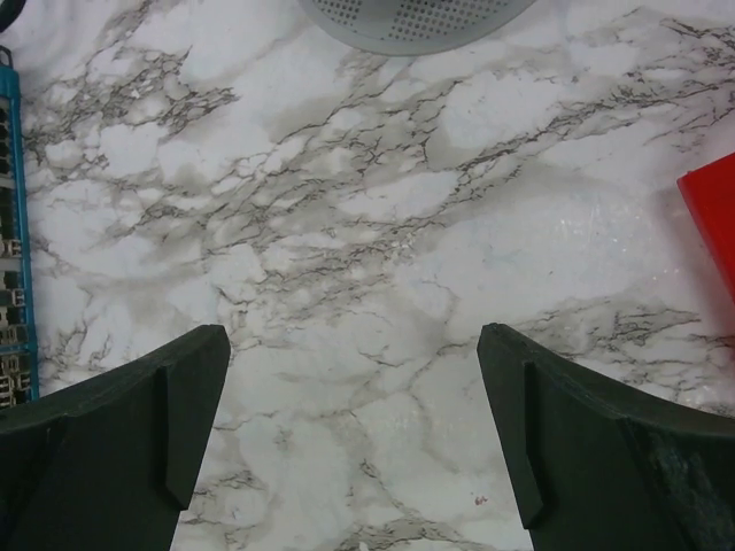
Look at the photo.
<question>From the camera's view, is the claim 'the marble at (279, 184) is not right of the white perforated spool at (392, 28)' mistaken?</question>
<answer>no</answer>
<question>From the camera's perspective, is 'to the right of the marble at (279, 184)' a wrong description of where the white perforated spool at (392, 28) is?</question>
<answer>no</answer>
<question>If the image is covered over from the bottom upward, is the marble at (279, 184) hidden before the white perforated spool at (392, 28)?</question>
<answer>yes</answer>
